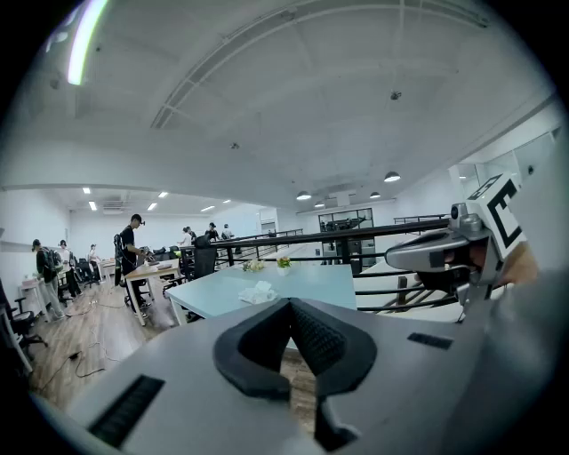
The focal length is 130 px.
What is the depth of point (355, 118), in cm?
240.8
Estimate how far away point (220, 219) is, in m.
5.755
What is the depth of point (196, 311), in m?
0.538
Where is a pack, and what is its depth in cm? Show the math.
Position in the image: (257, 291)
Opposite edges: (244, 302), (271, 287)
Apparent size = √((271 - 244)² + (302 - 287)²) = 31 px
Actual size ≈ 15.1 cm
Depth = focal length × actual size / apparent size = 130 × 15.1 / 31 = 63.3 cm
